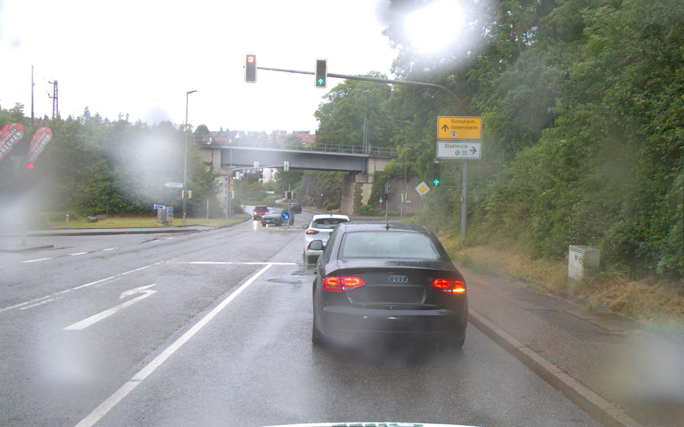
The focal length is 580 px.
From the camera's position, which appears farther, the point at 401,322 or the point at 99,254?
the point at 99,254

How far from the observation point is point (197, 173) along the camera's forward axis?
64.9 metres

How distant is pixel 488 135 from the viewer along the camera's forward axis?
2388cm

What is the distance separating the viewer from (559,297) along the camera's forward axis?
10.8 metres

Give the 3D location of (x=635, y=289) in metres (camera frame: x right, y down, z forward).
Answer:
(4.77, 1.26, 9.53)

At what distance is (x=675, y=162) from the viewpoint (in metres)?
9.83

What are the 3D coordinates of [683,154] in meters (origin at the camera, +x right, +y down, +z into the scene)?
(5.47, -0.86, 9.37)

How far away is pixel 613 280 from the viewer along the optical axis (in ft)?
33.7

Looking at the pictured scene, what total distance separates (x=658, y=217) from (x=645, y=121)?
1680 mm

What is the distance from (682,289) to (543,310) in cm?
210

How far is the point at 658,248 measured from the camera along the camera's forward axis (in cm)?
954

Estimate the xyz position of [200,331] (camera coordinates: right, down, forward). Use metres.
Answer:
(-1.83, 1.44, 7.14)

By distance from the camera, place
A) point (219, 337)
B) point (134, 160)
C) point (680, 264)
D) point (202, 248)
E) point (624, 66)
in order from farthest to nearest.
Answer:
point (134, 160)
point (202, 248)
point (624, 66)
point (680, 264)
point (219, 337)

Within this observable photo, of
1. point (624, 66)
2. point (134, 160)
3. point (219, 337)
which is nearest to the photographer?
point (219, 337)

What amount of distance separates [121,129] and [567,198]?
195ft

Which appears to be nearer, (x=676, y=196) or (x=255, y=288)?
(x=676, y=196)

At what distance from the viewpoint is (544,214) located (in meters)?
15.0

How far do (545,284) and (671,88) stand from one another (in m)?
4.16

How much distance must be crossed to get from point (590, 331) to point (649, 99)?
4865 millimetres

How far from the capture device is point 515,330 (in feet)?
23.5

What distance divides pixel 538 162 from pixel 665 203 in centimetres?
828

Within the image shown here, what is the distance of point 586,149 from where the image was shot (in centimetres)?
1225

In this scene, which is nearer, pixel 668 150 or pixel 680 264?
pixel 680 264
